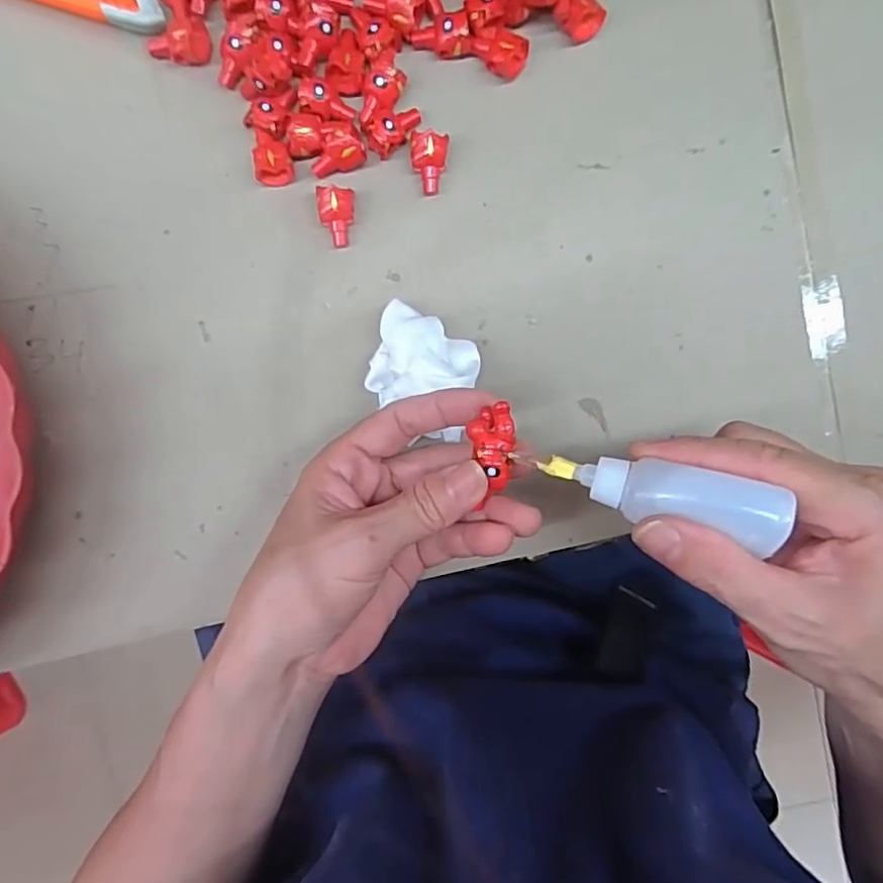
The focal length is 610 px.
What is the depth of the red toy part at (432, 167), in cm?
27.2
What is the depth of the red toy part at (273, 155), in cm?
27.0
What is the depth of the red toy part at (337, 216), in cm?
27.3
